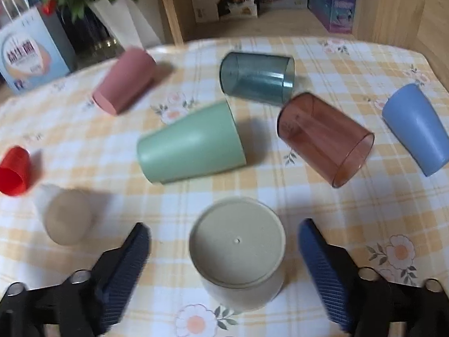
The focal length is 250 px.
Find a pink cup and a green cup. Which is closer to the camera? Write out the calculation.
Pink cup: pixel (131, 74), depth ≈ 34.9 cm
Green cup: pixel (200, 145), depth ≈ 23.4 cm
Compare the depths: 23.4 < 34.9
Answer: green cup
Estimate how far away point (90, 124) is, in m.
0.37
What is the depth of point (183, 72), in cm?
41.1
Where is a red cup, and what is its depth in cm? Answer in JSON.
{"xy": [11, 177], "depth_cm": 30.0}
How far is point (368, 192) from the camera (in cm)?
23.6
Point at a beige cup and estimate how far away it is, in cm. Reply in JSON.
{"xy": [65, 213], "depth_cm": 22.2}
